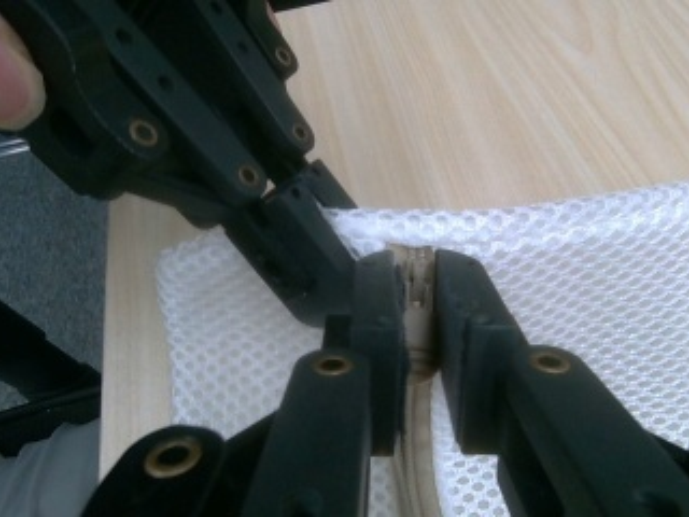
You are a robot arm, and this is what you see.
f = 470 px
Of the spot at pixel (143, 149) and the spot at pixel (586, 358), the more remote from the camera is the spot at pixel (586, 358).
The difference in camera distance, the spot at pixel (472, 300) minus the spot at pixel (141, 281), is -5 in.
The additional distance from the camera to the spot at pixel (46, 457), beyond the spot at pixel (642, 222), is 3 in.
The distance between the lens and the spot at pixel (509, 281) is 6 in.
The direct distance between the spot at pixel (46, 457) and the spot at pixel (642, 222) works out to 11 in.
